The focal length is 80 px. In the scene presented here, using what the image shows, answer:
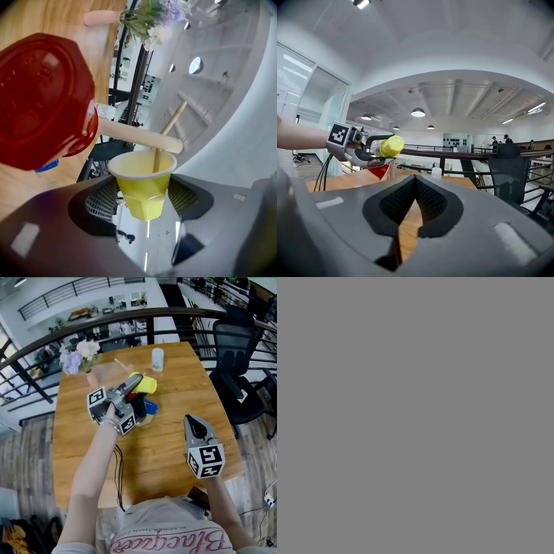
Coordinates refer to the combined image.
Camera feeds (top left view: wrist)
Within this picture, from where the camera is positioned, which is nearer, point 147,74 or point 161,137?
point 161,137

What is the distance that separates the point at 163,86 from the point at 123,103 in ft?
10.45

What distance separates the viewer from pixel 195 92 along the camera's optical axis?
10.712 feet

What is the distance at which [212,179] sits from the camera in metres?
1.98

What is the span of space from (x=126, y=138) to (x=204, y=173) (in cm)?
273.2

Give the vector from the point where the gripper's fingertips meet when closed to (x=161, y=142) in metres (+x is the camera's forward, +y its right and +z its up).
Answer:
(-0.010, 0.015, 0.045)

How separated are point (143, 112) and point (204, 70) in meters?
5.34

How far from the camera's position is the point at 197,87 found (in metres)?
3.08

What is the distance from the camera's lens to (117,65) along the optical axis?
555mm

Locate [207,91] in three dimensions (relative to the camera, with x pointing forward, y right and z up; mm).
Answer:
(2499, 2880, 2002)

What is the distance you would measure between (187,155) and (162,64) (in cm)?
602.3

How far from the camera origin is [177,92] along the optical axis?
5176mm

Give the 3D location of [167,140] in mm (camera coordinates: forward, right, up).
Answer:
(101, 36, -3)

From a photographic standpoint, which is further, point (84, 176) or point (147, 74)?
point (147, 74)

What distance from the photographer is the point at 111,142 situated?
91.8 cm

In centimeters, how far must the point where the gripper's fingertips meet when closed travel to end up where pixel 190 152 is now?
156.9

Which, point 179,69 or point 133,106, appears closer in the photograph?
point 133,106

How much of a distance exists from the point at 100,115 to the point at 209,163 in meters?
2.15

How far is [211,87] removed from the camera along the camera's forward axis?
7.234ft

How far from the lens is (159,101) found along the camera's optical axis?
600.3 cm

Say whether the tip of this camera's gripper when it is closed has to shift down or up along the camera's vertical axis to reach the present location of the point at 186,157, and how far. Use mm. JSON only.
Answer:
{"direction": "down", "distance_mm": 318}

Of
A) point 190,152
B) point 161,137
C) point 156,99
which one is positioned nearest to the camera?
point 161,137

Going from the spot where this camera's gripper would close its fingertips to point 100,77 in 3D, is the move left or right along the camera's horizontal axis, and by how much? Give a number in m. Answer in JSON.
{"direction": "left", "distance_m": 0.239}

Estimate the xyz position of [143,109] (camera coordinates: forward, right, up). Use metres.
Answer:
(6.973, 0.395, 2.621)

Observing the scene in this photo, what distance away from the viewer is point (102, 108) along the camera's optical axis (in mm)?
366

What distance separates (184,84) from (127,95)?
557.8 centimetres

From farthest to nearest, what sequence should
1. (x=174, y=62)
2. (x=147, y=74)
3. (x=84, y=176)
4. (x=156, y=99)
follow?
1. (x=156, y=99)
2. (x=147, y=74)
3. (x=174, y=62)
4. (x=84, y=176)
